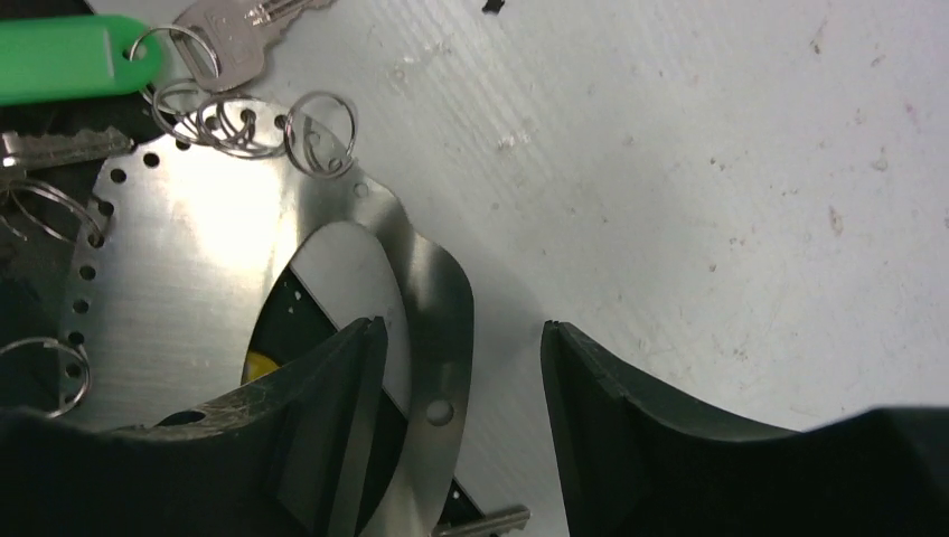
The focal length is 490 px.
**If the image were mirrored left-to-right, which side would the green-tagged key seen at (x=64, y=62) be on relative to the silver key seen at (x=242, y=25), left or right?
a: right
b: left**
a

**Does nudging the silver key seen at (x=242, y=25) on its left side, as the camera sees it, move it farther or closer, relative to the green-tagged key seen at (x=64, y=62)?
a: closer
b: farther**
b

